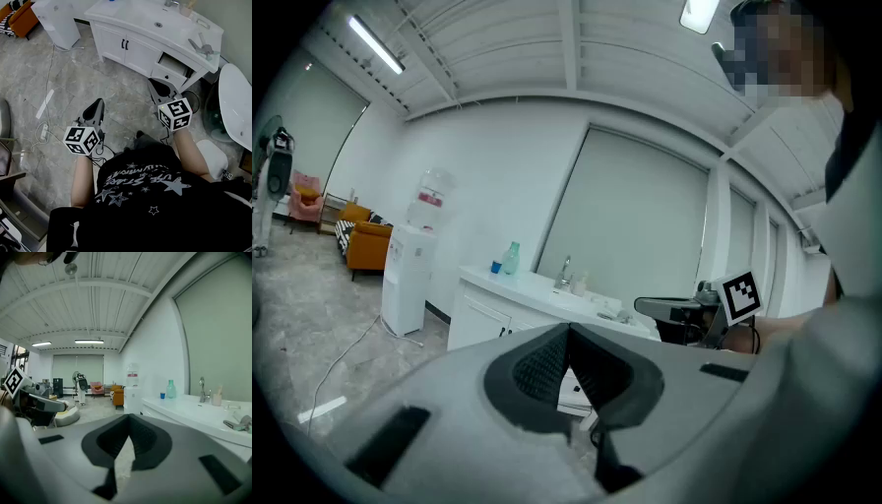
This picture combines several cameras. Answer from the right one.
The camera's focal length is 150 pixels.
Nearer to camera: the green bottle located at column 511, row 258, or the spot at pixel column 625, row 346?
The spot at pixel column 625, row 346.
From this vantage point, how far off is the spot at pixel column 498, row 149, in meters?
1.317 m.
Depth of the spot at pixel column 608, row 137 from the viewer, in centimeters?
143.9 cm.
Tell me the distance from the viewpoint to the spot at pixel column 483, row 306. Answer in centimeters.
67.2 cm.
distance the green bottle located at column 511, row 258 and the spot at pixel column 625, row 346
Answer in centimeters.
105.6 cm.
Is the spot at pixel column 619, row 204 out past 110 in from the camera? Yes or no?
No.
